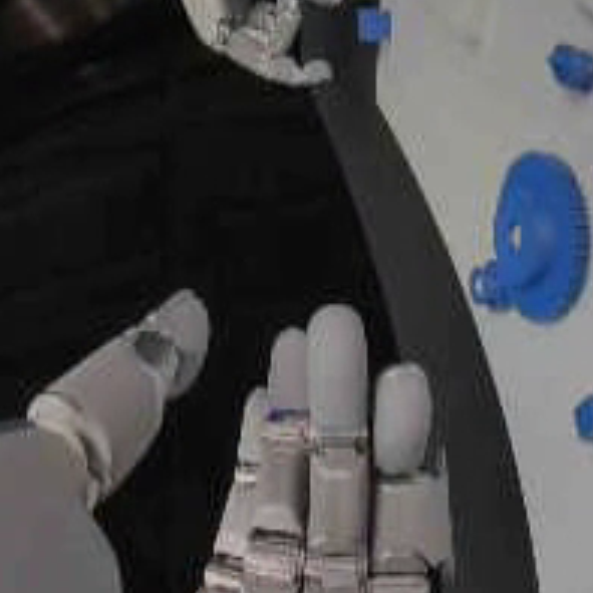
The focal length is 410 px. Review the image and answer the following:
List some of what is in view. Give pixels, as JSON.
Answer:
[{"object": "gear", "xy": [537, 236]}]

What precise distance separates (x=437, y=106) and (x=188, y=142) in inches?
34.45

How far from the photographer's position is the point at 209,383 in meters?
0.690

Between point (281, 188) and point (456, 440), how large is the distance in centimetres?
70.0

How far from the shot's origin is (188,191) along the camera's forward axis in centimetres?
96.0

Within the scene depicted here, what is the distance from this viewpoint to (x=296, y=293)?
78.6 centimetres

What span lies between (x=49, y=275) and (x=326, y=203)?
0.637m

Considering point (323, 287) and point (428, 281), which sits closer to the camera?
point (428, 281)

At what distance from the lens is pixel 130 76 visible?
124.3cm

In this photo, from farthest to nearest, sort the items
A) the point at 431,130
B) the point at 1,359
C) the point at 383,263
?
the point at 1,359 > the point at 383,263 > the point at 431,130

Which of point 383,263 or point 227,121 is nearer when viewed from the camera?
point 383,263

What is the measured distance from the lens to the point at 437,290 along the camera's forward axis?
347mm

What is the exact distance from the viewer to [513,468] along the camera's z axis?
23.7cm

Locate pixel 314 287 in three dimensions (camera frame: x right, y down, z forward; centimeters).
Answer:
(3.3, -1.4, 79.1)

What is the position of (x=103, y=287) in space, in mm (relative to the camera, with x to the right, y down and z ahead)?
(-403, -31, 824)

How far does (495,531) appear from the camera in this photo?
250 millimetres

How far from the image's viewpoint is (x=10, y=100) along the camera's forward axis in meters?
1.170

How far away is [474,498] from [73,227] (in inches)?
38.29
